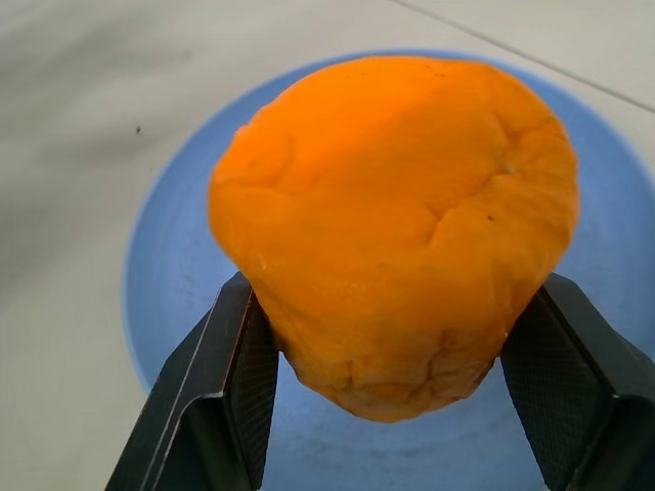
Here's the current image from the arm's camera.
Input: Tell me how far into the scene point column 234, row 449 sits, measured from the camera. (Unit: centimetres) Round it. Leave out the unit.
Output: 6
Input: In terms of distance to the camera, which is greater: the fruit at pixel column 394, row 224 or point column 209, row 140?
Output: point column 209, row 140
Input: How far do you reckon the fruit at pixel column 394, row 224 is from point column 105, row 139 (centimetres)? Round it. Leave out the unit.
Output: 24
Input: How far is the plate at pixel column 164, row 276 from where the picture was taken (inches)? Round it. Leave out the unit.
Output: 7
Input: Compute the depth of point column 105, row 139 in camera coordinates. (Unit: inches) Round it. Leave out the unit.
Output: 10
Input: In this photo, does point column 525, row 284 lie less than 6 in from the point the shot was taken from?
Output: yes
